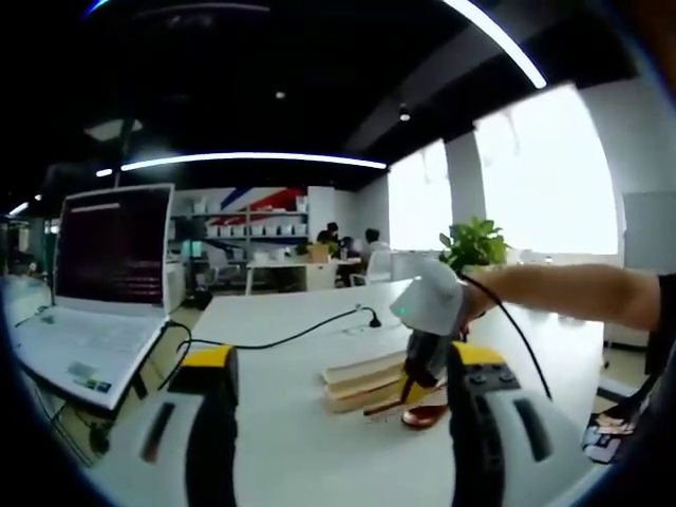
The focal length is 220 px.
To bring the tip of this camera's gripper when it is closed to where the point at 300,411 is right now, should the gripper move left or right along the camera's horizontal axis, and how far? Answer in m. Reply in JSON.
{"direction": "left", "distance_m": 0.060}

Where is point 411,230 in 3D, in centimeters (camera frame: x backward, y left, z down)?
(-394.3, -124.4, -37.1)

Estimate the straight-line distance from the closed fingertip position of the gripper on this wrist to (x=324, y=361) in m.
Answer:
0.340

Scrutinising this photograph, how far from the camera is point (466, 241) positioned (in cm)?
93.7

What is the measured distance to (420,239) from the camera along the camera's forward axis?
3.717m

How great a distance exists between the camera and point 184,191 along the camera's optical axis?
423.9 cm

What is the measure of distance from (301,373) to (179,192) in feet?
18.860

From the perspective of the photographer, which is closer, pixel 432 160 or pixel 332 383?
pixel 332 383

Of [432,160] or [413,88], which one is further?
[432,160]

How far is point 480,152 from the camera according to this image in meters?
2.351

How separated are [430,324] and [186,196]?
5797 millimetres

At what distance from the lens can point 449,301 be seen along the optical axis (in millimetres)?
203

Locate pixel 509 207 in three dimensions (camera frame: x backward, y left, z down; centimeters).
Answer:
(-207.3, -199.4, -52.1)

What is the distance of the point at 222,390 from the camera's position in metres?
0.066

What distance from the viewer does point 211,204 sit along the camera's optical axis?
453.7 cm

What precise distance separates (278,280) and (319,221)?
196.4 cm

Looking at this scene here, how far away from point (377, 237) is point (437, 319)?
117.43 inches

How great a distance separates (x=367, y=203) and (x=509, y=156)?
373.5 centimetres

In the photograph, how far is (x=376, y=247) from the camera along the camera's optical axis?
3.036 meters

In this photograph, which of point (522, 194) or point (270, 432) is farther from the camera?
point (522, 194)

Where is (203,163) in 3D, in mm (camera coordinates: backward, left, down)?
(-3935, 3156, -1965)

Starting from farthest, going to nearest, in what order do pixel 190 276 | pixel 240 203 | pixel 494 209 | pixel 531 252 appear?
pixel 240 203
pixel 190 276
pixel 494 209
pixel 531 252

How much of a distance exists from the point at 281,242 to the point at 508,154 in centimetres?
470.9

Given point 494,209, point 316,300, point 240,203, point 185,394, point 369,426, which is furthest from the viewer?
point 240,203

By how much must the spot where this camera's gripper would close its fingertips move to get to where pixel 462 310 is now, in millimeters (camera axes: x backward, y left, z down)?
(-84, -130, 13)

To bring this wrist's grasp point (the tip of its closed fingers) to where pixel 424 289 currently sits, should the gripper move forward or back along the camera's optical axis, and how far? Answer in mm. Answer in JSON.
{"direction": "forward", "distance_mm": 92}

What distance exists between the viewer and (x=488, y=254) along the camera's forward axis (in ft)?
2.932
